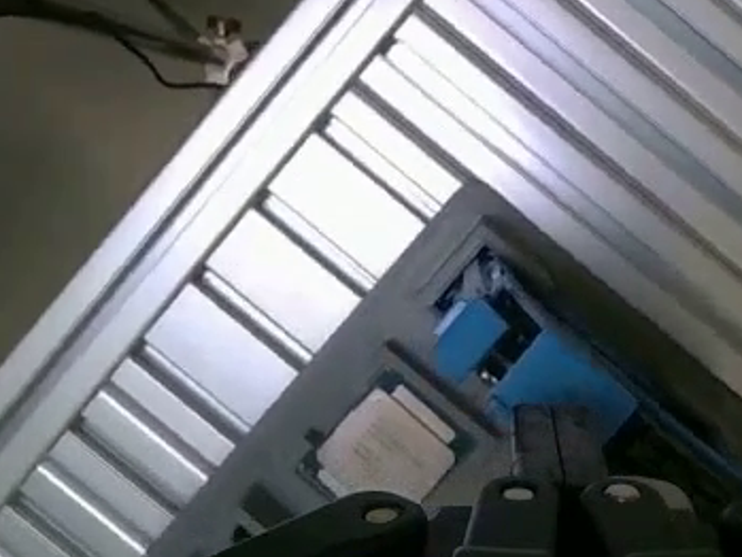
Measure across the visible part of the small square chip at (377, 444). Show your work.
Actual size ≈ 4.3 cm
Edges: (347, 416), (430, 492)
Size in the image = √((430 − 347)² + (492 − 416)²) = 113 px
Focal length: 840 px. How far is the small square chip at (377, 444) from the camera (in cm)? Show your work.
Depth = focal length × actual size ÷ size in the image = 840 × 4.3 ÷ 113 = 32.0 cm
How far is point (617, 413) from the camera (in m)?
0.17
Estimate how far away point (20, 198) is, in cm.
116.2
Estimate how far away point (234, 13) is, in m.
1.15
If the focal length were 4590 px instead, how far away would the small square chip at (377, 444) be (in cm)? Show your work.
Depth = focal length × actual size ÷ size in the image = 4590 × 4.3 ÷ 113 = 174.7 cm
